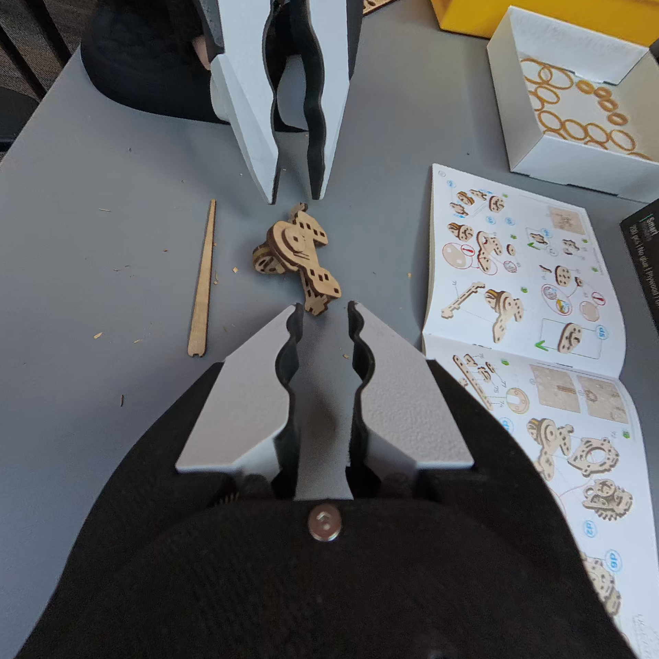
**Does the spot at pixel 118,163 appear closer to the camera than the spot at pixel 180,371 in this picture? Write 1 for yes and 0 for no.**
0

**Can you estimate how far the spot at pixel 655,488 is from the spot at pixel 626,3?**
I get 464 mm.

**Which is the more faraway one, the spot at pixel 260,414 or the spot at pixel 655,488?**
That's the spot at pixel 655,488.

**From the camera, how far is the spot at pixel 179,331?**
152 mm, roughly.

**How far back from the lens is the spot at pixel 626,3?**
Depth: 286 mm.

**i need the depth for the spot at pixel 536,410**
About 163 mm.

**Give the 3D distance separating the spot at pixel 179,331 and the spot at pixel 180,371.**
It comes to 22 mm.

